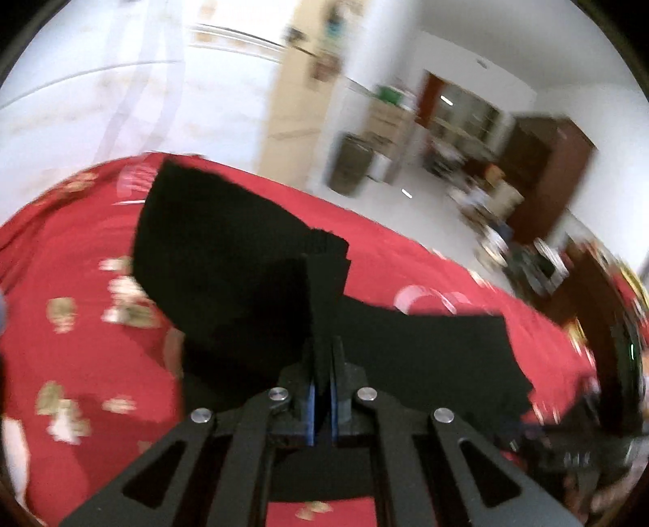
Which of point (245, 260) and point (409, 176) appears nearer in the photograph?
point (245, 260)

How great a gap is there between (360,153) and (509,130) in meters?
3.69

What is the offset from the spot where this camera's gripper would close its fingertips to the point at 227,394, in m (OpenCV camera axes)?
(-0.071, 0.055, 0.037)

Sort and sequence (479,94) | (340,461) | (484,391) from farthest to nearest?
1. (479,94)
2. (484,391)
3. (340,461)

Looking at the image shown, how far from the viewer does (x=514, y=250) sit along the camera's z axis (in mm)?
1786

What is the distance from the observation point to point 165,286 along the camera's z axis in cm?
12.8

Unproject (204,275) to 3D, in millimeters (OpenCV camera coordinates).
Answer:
(-65, -2, 129)

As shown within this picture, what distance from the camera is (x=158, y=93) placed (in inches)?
13.25

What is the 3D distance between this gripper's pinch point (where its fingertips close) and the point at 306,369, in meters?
0.05

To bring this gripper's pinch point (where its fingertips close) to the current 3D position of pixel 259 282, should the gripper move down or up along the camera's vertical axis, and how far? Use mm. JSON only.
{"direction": "up", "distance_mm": 32}

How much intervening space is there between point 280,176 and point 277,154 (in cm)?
18.0

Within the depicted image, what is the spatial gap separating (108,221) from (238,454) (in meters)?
0.39

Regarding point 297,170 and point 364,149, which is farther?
point 364,149

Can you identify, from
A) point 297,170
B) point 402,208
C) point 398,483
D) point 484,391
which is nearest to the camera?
point 398,483

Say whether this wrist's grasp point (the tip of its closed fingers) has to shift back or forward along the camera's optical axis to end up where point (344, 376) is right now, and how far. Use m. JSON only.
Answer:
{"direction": "back", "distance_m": 0.048}

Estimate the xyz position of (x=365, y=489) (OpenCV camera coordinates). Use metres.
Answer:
(0.037, 0.169, 0.144)

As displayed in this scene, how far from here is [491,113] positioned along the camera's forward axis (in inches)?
121.12

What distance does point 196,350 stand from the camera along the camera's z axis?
0.630ft

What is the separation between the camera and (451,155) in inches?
152.66

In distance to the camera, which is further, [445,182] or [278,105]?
[445,182]

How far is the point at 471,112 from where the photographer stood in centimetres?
328.5

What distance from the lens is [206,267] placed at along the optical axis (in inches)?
5.07

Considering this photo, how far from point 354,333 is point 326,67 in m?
1.32

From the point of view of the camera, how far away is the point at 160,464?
41mm

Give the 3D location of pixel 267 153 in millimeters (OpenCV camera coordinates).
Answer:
(-228, -542, 972)

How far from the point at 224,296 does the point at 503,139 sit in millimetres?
5144

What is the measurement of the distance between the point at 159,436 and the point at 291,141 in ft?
4.22
